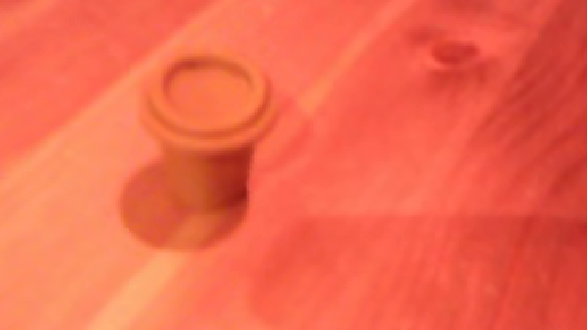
Tell me if the cup would slide into a 3.7 cm opening without touching the sides. (yes/no)
Answer:
Yes.
